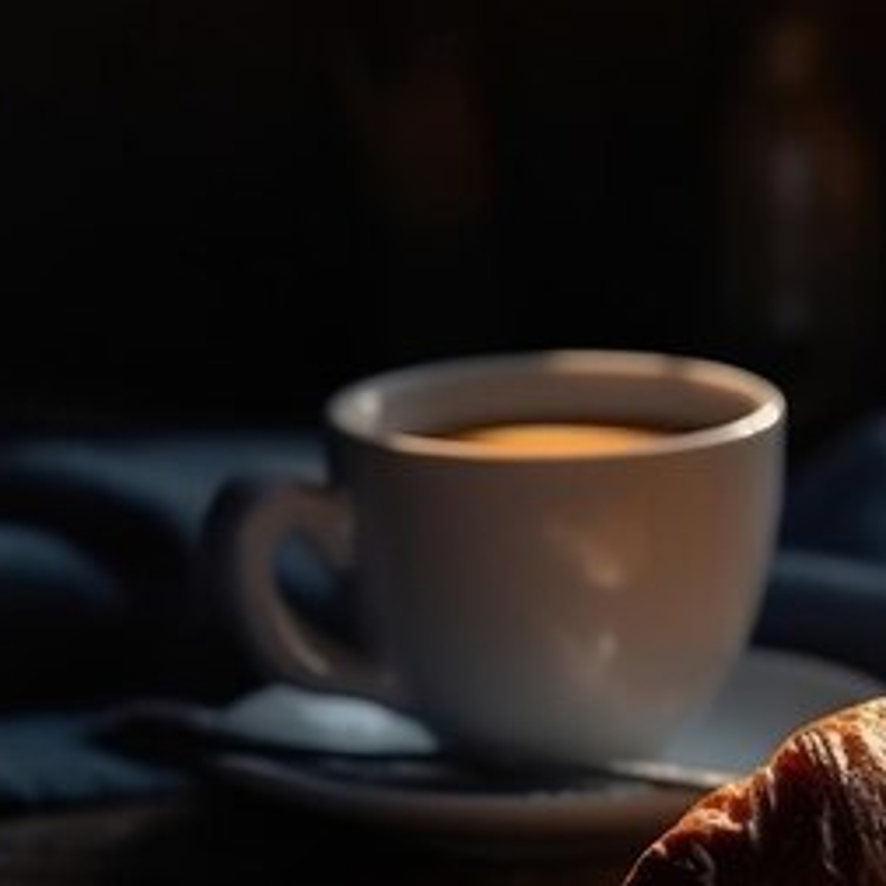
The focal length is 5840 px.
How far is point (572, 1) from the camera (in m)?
1.38
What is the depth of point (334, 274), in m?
1.43
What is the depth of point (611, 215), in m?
1.40
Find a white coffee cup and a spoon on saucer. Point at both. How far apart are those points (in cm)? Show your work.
White coffee cup: pixel (527, 548), depth ≈ 103.6 cm
Spoon on saucer: pixel (372, 751), depth ≈ 106.2 cm
Offset in the image plane ≈ 4.7 cm
Depth offset = 106.2 - 103.6 = 2.6 cm
Total distance = √(offset in the image plane² + depth offset²) = √(4.7² + 2.6²) = 5.4 cm
